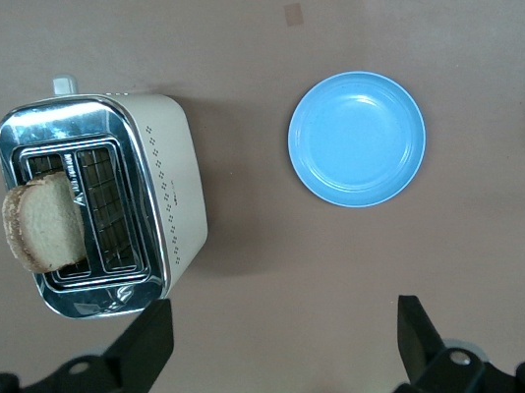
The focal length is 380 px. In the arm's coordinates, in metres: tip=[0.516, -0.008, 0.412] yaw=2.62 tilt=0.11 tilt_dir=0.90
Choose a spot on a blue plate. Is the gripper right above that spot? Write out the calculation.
Blue plate: at (358, 137)
Going straight down, the gripper lands at: (309, 150)
Offset right in the picture ≈ 0.072 m
Offset up in the picture ≈ 0.019 m
Picture right, in the arm's axes = (cos(yaw), sin(yaw)) = (cos(2.62), sin(2.62)) = (-0.867, 0.498)
Picture up, in the arm's axes = (-sin(yaw), cos(yaw)) = (-0.498, -0.867)
Move = offset right × picture right + offset up × picture up = 0.072 × (-0.867, 0.498) + 0.019 × (-0.498, -0.867) = (-0.072, 0.019) m
New position = tip + move = (0.516, -0.008) + (-0.072, 0.019) = (0.444, 0.011) m
Distance to move = √((-0.072)² + 0.019²) = 0.074 m
Lined up (within 0.02 m)? 0.074 ≥ 0.02, so no
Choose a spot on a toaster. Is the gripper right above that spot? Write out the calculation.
Toaster: at (124, 149)
Going straight down, the gripper lands at: (309, 150)
Offset right in the picture ≈ -0.189 m
Offset up in the picture ≈ 0.031 m
Picture right, in the arm's axes = (cos(yaw), sin(yaw)) = (cos(2.62), sin(2.62)) = (-0.867, 0.498)
Picture up, in the arm's axes = (-sin(yaw), cos(yaw)) = (-0.498, -0.867)
Move = offset right × picture right + offset up × picture up = -0.189 × (-0.867, 0.498) + 0.031 × (-0.498, -0.867) = (0.148, -0.121) m
New position = tip + move = (0.516, -0.008) + (0.148, -0.121) = (0.664, -0.129) m
Distance to move = √(0.148² + (-0.121)²) = 0.191 m
Lined up (within 0.02 m)? 0.191 ≥ 0.02, so no
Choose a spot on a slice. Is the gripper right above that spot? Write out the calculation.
Slice: at (43, 221)
Going straight down, the gripper lands at: (309, 150)
Offset right in the picture ≈ -0.269 m
Offset up in the picture ≈ -0.038 m
Picture right, in the arm's axes = (cos(yaw), sin(yaw)) = (cos(2.62), sin(2.62)) = (-0.867, 0.498)
Picture up, in the arm's axes = (-sin(yaw), cos(yaw)) = (-0.498, -0.867)
Move = offset right × picture right + offset up × picture up = -0.269 × (-0.867, 0.498) + (-0.038) × (-0.498, -0.867) = (0.252, -0.101) m
New position = tip + move = (0.516, -0.008) + (0.252, -0.101) = (0.768, -0.109) m
Distance to move = √(0.252² + (-0.101)²) = 0.271 m
Lined up (within 0.02 m)? 0.271 ≥ 0.02, so no
